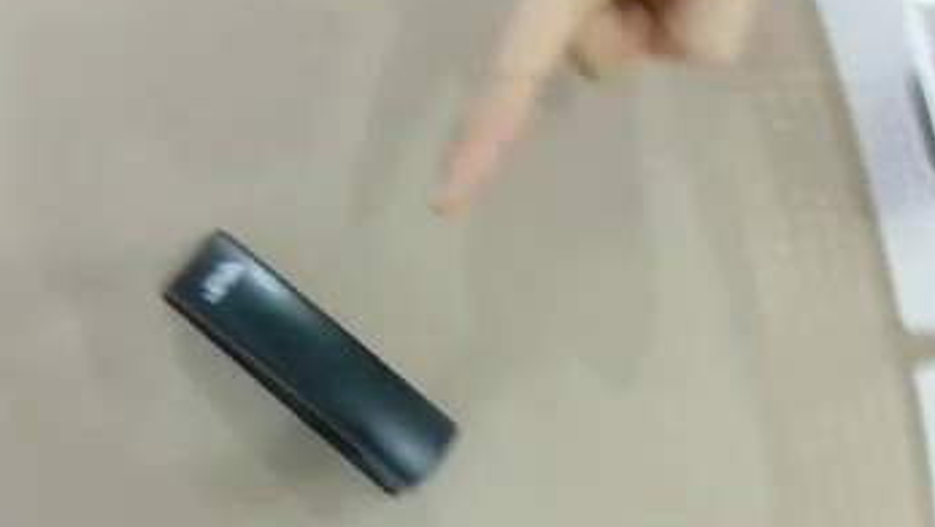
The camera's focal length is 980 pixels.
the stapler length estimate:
0.114 metres
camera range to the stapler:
0.329 metres
